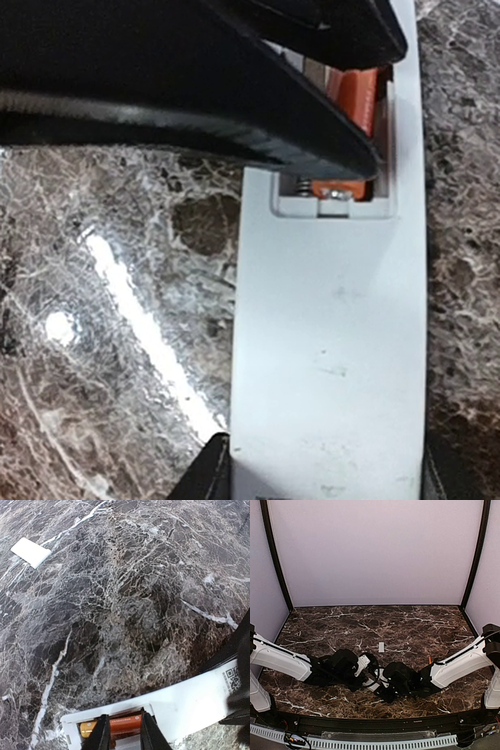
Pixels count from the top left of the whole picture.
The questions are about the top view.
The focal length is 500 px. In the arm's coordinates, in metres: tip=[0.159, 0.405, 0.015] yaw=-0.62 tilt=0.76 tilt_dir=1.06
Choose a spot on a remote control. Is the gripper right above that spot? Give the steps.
Remote control: at (329, 336)
Where the gripper would land: (324, 456)
Offset right in the picture: about 0.003 m
Offset up in the picture: about 0.025 m
Picture right, in the arm's axes = (cos(yaw), sin(yaw)) = (cos(-0.62), sin(-0.62)) = (0.814, -0.581)
Picture up, in the arm's axes = (-sin(yaw), cos(yaw)) = (0.581, 0.814)
Move = offset right * picture right + offset up * picture up = 0.003 * (0.814, -0.581) + 0.025 * (0.581, 0.814) = (0.017, 0.019) m
Goal = tip + move = (0.159, 0.405) + (0.017, 0.019) = (0.176, 0.424) m
Length of the move = sqrt(0.017^2 + 0.019^2) = 0.025 m
Lined up (within 0.02 m)? 0.025 >= 0.02, so no
